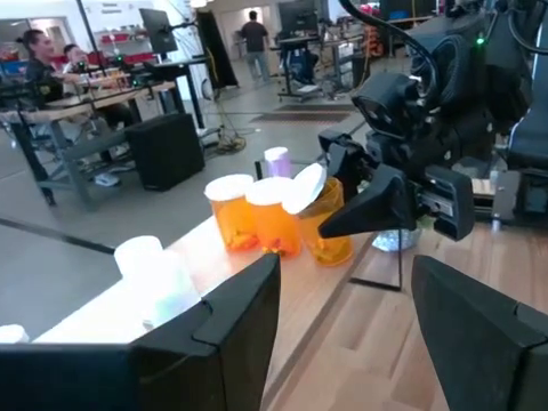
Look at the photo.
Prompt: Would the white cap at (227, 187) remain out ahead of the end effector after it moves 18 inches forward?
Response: No.

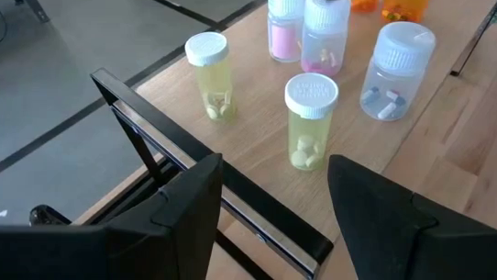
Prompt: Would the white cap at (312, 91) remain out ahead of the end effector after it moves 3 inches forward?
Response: No.

